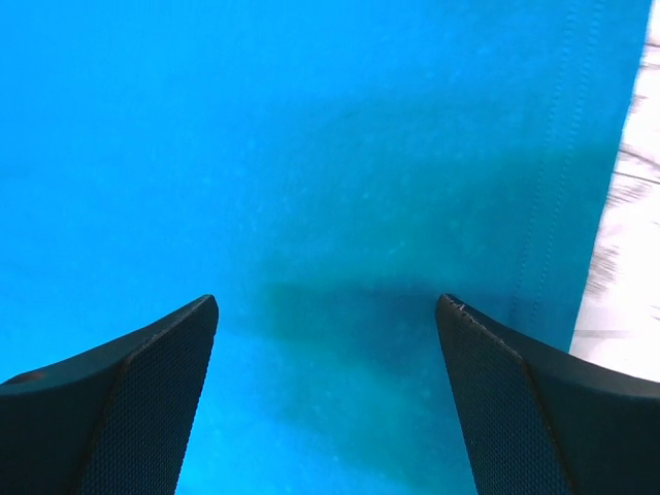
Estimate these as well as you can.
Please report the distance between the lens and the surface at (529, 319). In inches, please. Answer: around 5 inches
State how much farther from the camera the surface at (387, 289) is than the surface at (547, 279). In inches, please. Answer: around 1 inch
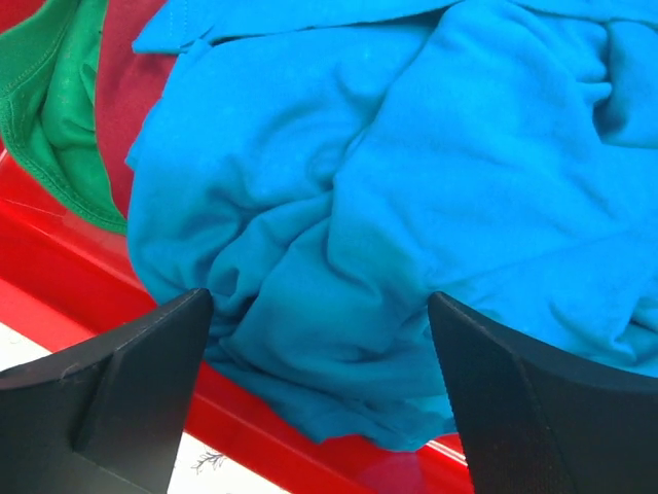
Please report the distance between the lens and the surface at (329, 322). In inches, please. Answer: around 6 inches
